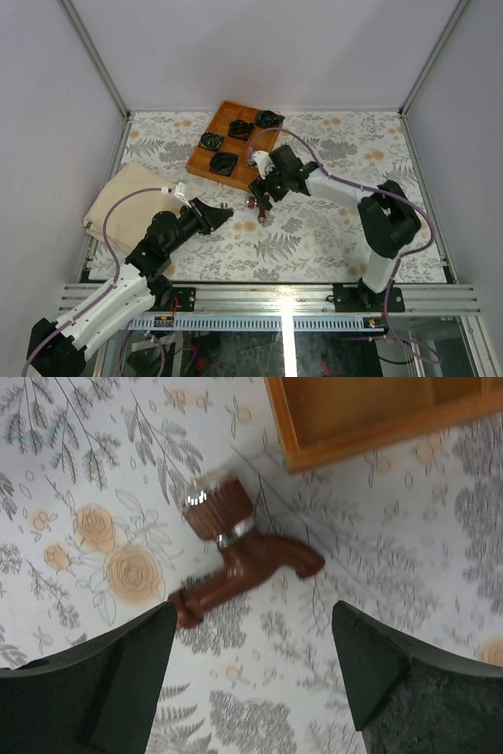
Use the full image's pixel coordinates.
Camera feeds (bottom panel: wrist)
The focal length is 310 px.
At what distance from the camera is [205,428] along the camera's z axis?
0.186m

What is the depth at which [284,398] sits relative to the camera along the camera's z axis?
133 mm

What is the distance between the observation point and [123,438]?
19.2 cm

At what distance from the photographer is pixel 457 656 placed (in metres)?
0.080

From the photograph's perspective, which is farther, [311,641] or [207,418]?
[311,641]

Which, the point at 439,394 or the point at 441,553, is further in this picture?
the point at 441,553

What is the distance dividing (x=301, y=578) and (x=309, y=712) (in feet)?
0.321

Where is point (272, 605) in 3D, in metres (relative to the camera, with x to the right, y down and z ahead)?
(0.012, 0.024, 0.204)

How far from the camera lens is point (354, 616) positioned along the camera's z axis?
117mm

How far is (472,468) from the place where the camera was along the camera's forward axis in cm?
17.4

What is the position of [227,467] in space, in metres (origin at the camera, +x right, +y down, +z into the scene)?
(-0.016, -0.062, 0.189)

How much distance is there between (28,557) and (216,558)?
0.451 ft

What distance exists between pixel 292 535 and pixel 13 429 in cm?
19.5

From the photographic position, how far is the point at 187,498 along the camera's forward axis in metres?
0.164

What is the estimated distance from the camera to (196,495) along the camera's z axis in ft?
0.520

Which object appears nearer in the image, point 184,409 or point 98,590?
point 184,409

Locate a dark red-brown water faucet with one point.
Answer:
(244, 561)

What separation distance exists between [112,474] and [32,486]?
5.9cm
